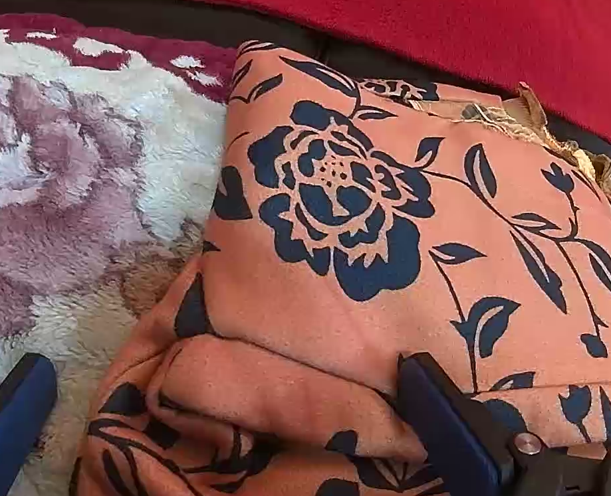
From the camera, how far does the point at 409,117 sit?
159mm

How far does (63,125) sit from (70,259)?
69mm

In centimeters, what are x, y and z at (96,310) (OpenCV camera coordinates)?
(-6.3, 2.0, 11.2)

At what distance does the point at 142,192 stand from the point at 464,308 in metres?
0.119

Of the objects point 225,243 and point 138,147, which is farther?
point 138,147

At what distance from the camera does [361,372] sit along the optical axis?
0.102 m

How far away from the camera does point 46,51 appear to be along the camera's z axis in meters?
0.170

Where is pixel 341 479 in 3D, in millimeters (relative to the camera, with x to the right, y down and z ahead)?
(11, 57, 90)

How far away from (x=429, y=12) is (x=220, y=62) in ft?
0.531

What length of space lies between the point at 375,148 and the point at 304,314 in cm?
6.8

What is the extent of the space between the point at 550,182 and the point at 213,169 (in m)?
0.149

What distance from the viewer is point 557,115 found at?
0.937 ft

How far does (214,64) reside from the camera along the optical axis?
22.1 centimetres

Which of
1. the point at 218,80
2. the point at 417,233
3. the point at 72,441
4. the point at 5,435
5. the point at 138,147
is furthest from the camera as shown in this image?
the point at 218,80

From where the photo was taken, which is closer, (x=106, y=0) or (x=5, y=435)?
(x=5, y=435)

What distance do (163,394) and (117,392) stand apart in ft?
0.044

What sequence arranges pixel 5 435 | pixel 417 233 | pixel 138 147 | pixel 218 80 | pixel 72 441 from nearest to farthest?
pixel 5 435
pixel 72 441
pixel 417 233
pixel 138 147
pixel 218 80

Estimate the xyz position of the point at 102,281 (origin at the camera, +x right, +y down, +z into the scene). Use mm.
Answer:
(-64, 11, 118)

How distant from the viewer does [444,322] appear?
11.2cm

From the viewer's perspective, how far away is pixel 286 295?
10.6 centimetres

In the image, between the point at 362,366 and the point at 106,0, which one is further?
the point at 106,0

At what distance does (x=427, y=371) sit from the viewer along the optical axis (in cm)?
9.7

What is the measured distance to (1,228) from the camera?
0.110 metres
